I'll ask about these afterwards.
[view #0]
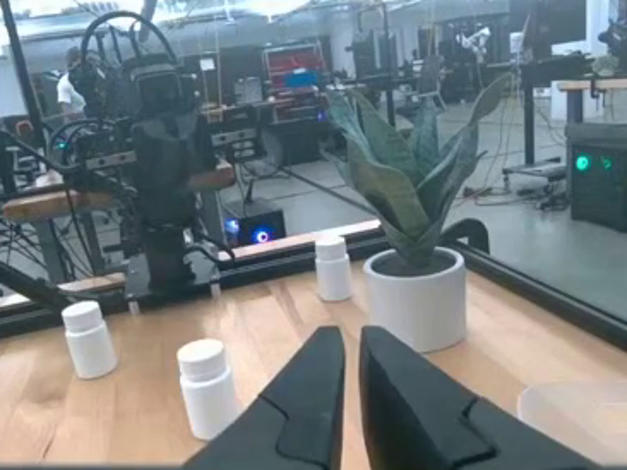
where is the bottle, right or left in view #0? Left.
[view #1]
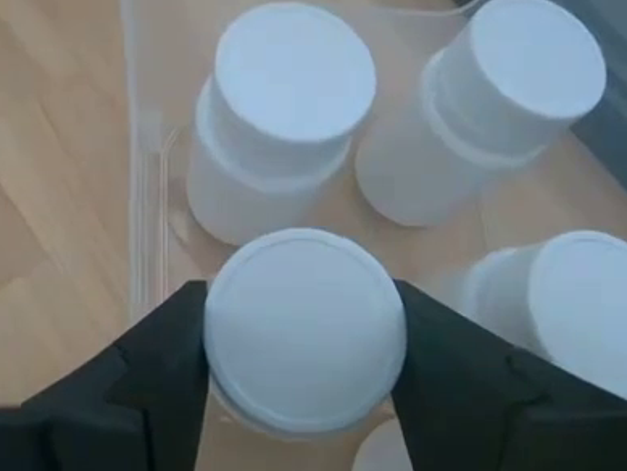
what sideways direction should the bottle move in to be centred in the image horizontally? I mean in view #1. Left.
